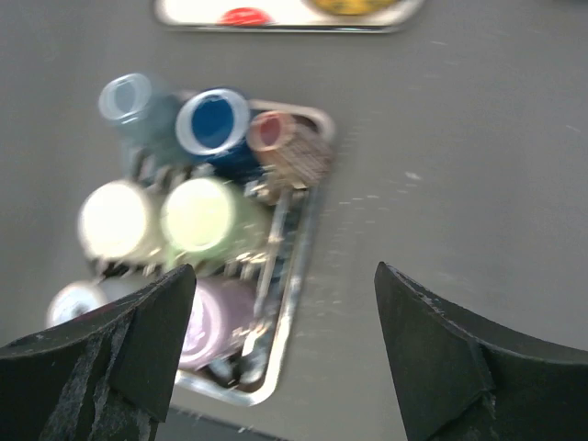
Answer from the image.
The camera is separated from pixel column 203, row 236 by 349mm.
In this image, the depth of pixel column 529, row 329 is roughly 359mm.
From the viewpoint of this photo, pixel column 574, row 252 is 361mm away.
